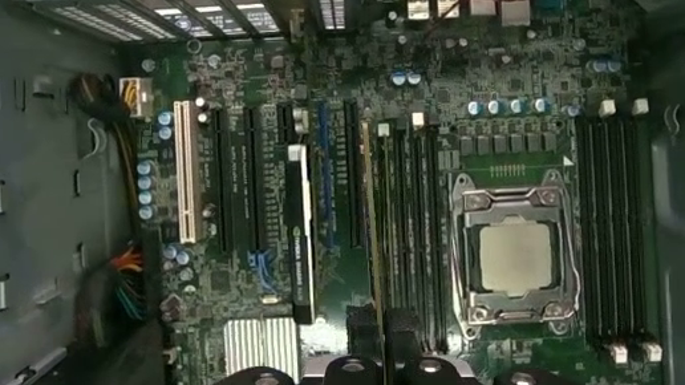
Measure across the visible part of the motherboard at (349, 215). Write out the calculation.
Actual size ≈ 31.4 cm
Opposite edges: (144, 231), (650, 194)
Apparent size = √((650 - 144)² + (231 - 194)²) = 507 px
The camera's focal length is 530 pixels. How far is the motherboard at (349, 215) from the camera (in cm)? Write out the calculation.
Distance = focal length · actual size / apparent size = 530 · 31.4 / 507 = 32.8 cm
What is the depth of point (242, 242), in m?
0.33
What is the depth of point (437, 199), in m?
0.32
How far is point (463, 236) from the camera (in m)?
0.32
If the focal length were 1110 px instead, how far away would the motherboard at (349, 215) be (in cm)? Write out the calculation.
Distance = focal length · actual size / apparent size = 1110 · 31.4 / 507 = 68.7 cm
